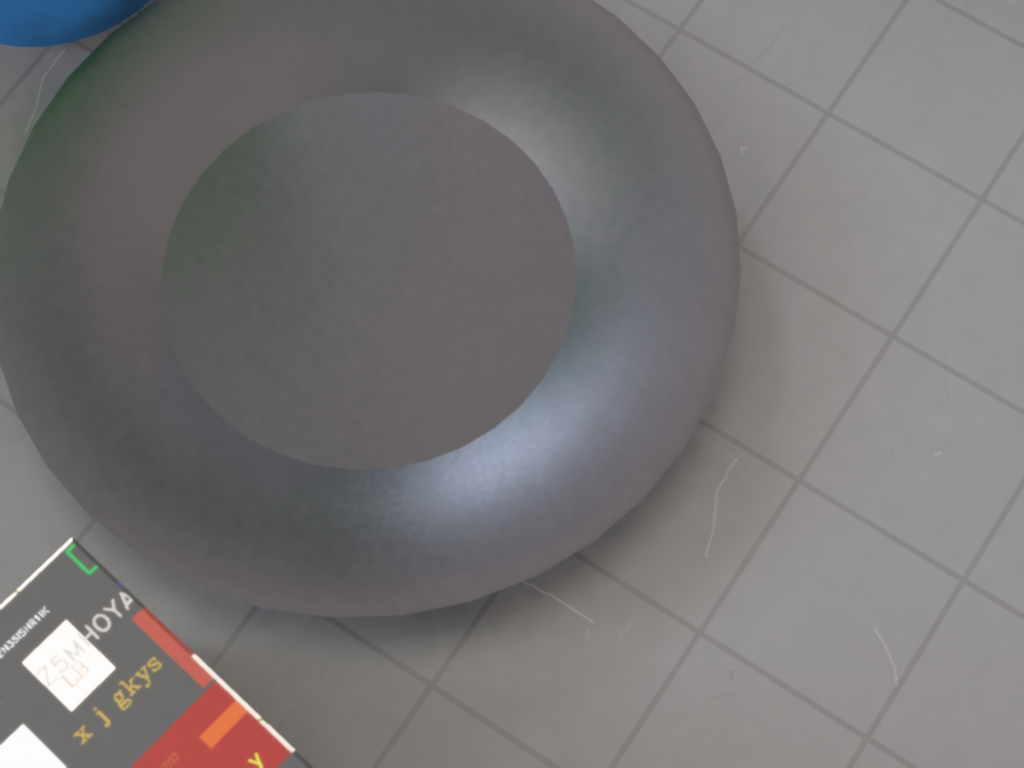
Find the real distance, not the image one, between the plate located at (365, 291) and pixel (273, 264).
a. 4 cm
b. 1 cm
c. 2 cm
d. 8 cm
c. 2 cm
Say the depth of the plate located at (365, 291).
a. 101 cm
b. 49 cm
b. 49 cm
Which is at a greater distance from the camera, pixel (447, 635) or pixel (106, 760)?
a. pixel (106, 760)
b. pixel (447, 635)
b. pixel (447, 635)
Of pixel (139, 701) and pixel (273, 264), which one is farther from the camera?
a. pixel (139, 701)
b. pixel (273, 264)
b. pixel (273, 264)
depth from camera for pixel (939, 181)
a. 27 cm
b. 50 cm
b. 50 cm
Estimate the distance from the camera to pixel (360, 267).
a. 108 cm
b. 49 cm
c. 10 cm
d. 23 cm
b. 49 cm
Pixel (121, 157) is how far from the camera?
a. 35 cm
b. 50 cm
b. 50 cm
